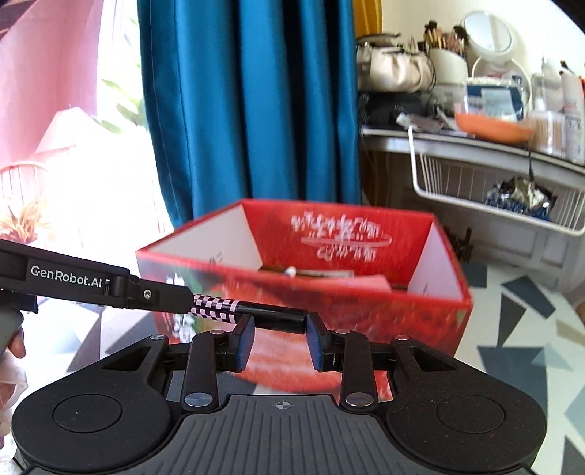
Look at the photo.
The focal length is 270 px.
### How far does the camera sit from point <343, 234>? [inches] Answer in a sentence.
The distance between the lens and point <343, 234> is 15.2 in.

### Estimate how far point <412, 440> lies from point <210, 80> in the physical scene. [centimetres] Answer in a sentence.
In the real scene, point <210, 80> and point <412, 440> are separated by 54.0 cm, point to point.

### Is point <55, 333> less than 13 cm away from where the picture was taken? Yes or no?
no

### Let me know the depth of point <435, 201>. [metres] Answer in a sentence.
The distance from the camera to point <435, 201> is 0.869 m.

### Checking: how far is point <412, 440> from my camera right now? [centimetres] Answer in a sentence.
The z-distance from the camera to point <412, 440> is 4.0 cm.

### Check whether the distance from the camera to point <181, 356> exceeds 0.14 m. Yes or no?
no

